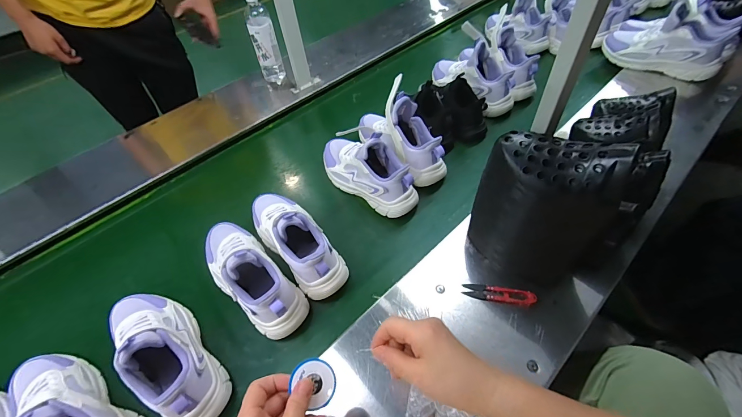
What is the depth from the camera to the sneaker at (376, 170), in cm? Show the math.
Opposite edges: (334, 138), (401, 216)
True size across the line of sight ≈ 20.4 cm
Size in the image = sqrt((401 - 334)^2 + (216 - 138)^2) = 103 px
Focal length ≈ 320 px
Distance from the camera = focal length * true size / size in the image = 320 * 20.4 / 103 = 63.4 cm
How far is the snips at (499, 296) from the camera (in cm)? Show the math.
Opposite edges: (461, 291), (536, 302)
True size across the line of sight ≈ 11.4 cm
Size in the image = sqrt((536 - 461)^2 + (302 - 291)^2) = 76 px
Distance from the camera = focal length * true size / size in the image = 320 * 11.4 / 76 = 48.0 cm
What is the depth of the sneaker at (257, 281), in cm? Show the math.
Opposite edges: (209, 229), (296, 329)
True size across the line of sight ≈ 21.3 cm
Size in the image = sqrt((296 - 209)^2 + (329 - 229)^2) = 133 px
Distance from the camera = focal length * true size / size in the image = 320 * 21.3 / 133 = 51.2 cm
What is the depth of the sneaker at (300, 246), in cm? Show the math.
Opposite edges: (259, 195), (336, 291)
True size across the line of sight ≈ 21.3 cm
Size in the image = sqrt((336 - 259)^2 + (291 - 195)^2) = 123 px
Distance from the camera = focal length * true size / size in the image = 320 * 21.3 / 123 = 55.4 cm
